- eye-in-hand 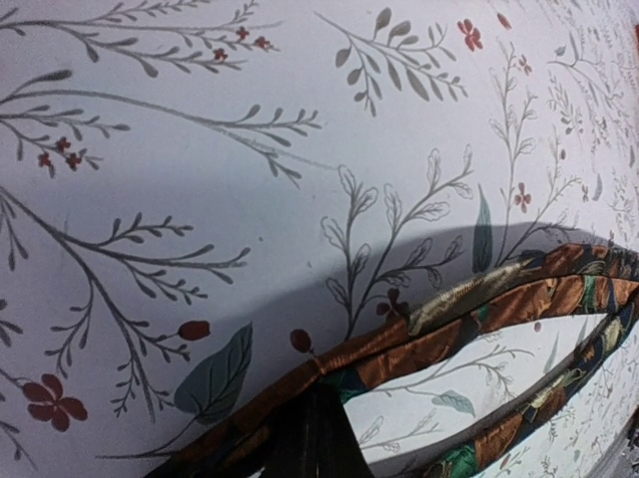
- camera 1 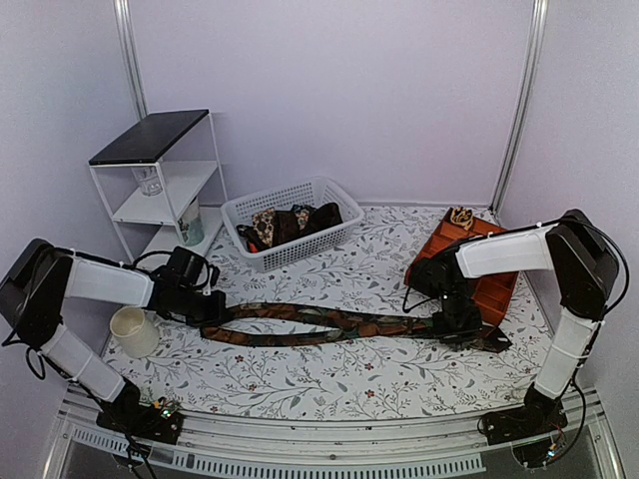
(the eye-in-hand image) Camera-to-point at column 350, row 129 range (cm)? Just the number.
10.1
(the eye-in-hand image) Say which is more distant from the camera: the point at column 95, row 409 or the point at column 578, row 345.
point at column 578, row 345
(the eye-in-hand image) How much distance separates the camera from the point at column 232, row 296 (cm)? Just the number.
8.8
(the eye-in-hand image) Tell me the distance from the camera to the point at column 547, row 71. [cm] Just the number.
15.5
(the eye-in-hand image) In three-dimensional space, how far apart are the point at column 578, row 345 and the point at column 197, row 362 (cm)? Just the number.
23.2
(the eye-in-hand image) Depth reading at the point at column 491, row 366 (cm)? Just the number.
13.3
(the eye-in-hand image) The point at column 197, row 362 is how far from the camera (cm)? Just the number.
8.4
